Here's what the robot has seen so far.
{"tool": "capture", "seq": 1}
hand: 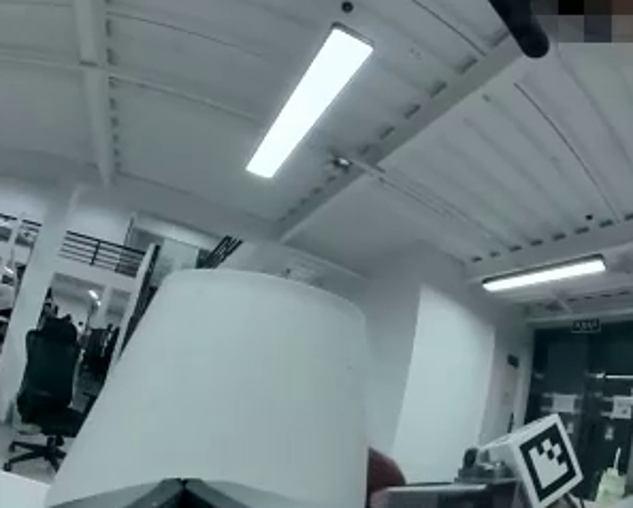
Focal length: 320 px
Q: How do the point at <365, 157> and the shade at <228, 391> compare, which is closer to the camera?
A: the shade at <228, 391>
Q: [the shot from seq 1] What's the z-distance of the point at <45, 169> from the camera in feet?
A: about 8.8 feet
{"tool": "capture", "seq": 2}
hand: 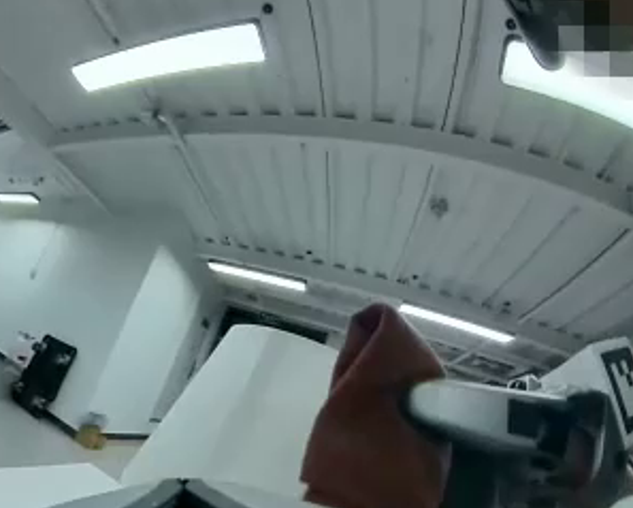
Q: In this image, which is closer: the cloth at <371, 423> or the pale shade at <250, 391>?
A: the cloth
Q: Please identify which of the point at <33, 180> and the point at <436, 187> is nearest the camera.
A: the point at <436, 187>
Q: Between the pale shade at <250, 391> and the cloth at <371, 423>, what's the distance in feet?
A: about 0.3 feet
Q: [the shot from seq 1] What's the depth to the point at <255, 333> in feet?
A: about 0.5 feet
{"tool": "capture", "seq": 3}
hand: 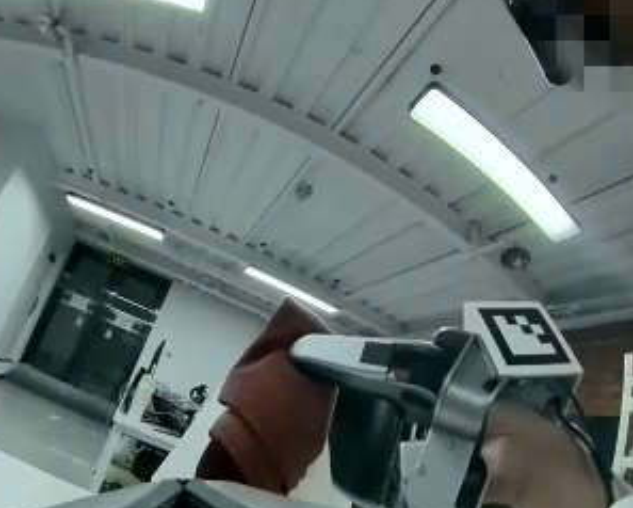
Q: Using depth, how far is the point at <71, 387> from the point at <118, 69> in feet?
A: about 11.9 feet
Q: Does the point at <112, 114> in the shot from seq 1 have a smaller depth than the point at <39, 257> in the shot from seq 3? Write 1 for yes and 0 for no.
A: 1
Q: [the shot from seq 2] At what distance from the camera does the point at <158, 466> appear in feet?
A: about 0.6 feet
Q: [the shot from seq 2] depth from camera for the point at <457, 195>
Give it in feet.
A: about 8.5 feet
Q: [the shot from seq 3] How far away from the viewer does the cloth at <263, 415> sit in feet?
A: about 0.7 feet
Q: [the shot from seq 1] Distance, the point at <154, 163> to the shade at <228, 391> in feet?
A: about 11.1 feet
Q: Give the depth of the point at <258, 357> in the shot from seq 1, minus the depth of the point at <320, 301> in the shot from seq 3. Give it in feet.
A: -13.0 feet
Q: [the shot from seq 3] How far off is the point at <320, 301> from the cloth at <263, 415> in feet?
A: about 12.9 feet
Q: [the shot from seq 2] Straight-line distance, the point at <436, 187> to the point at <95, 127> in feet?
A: about 9.6 feet
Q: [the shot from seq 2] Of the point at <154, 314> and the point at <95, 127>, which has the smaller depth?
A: the point at <95, 127>
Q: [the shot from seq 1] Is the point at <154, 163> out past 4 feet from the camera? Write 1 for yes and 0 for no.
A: 1
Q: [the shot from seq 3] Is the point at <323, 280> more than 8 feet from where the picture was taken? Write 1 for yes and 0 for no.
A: 1
